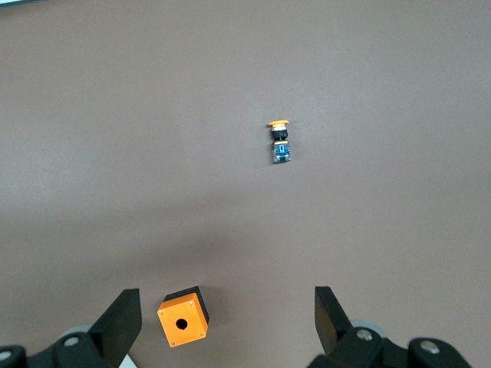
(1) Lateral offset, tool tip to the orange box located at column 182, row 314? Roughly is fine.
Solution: left by 11cm
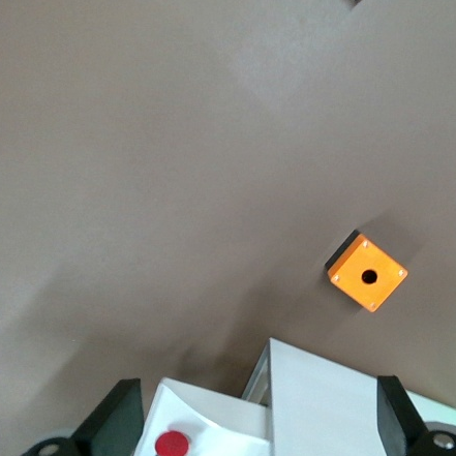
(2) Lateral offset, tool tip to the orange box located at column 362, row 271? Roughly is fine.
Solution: right by 12cm
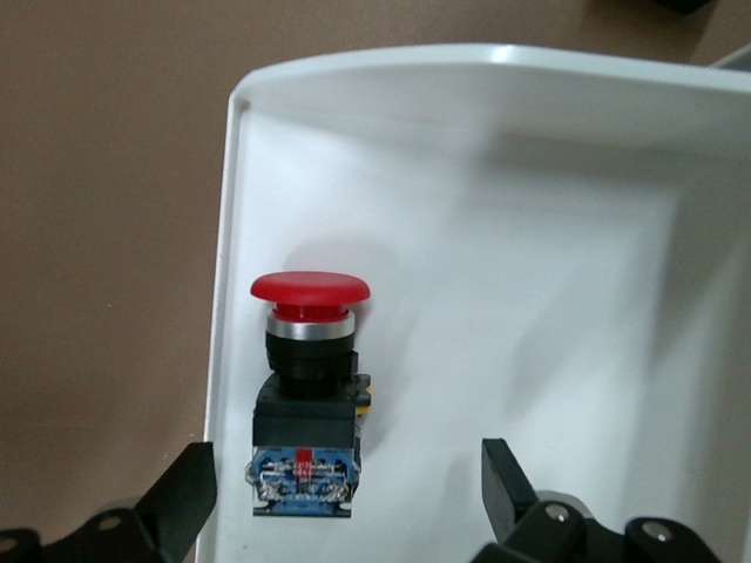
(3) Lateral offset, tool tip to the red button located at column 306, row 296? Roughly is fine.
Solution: left by 1cm
